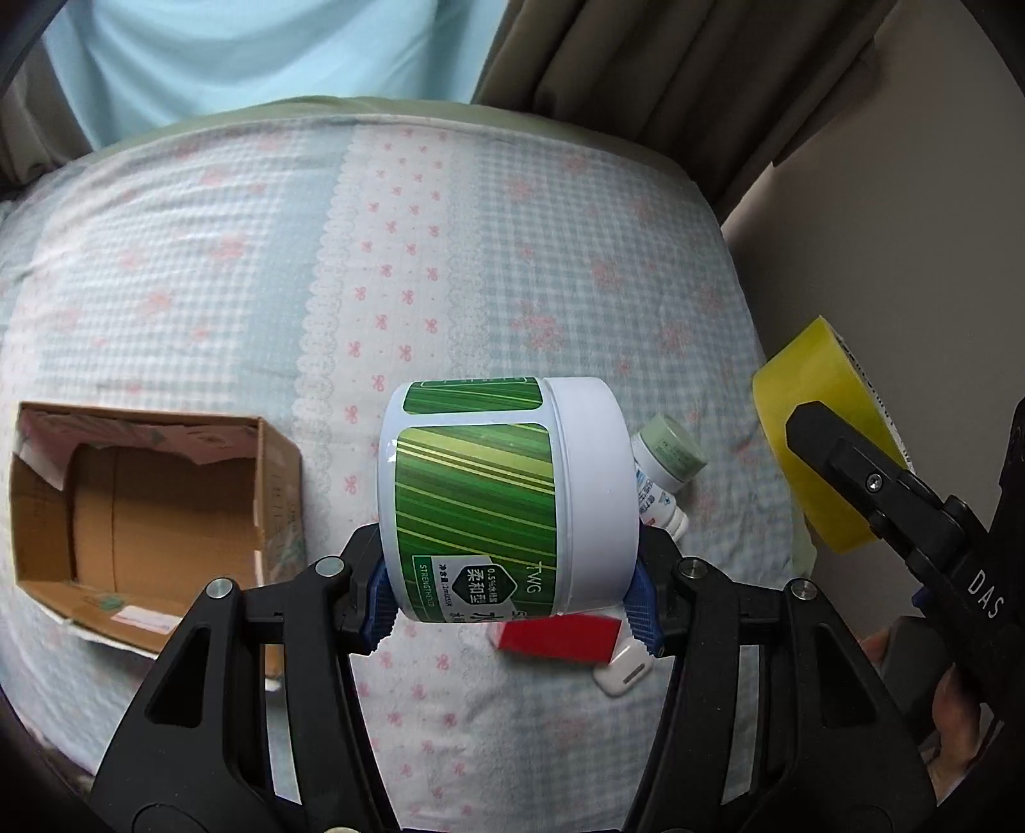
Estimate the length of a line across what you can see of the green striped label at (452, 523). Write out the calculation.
Real size ≈ 3.2 cm
Endpoints: (395, 525), (556, 520)
Apparent size = √((556 − 395)² + (525 − 520)²) = 161 px
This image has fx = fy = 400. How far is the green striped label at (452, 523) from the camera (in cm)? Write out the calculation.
Depth = focal length × real size ÷ apparent size = 400 × 3.2 ÷ 161 = 8.0 cm
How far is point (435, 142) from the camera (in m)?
0.454
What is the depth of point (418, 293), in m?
0.374
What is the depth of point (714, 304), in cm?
47.7
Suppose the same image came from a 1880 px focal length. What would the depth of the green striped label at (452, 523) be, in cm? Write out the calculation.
Depth = focal length × real size ÷ apparent size = 1880 × 3.2 ÷ 161 = 37.4 cm
